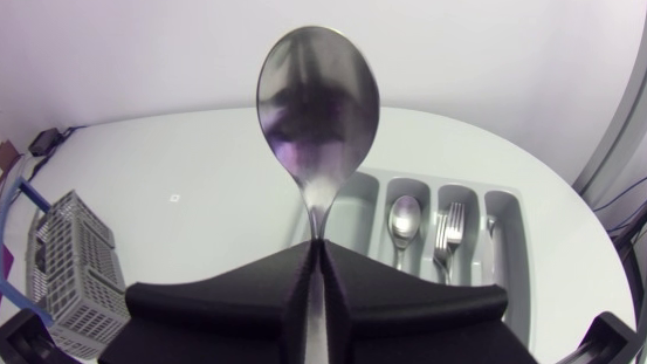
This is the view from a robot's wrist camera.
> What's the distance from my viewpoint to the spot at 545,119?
Roughly 18.8 inches
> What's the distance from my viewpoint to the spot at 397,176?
Roughly 12.8 inches
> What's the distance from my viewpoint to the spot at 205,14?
Roughly 16.7 inches
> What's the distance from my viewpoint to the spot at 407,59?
Roughly 18.1 inches
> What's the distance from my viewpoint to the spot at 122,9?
Roughly 15.3 inches
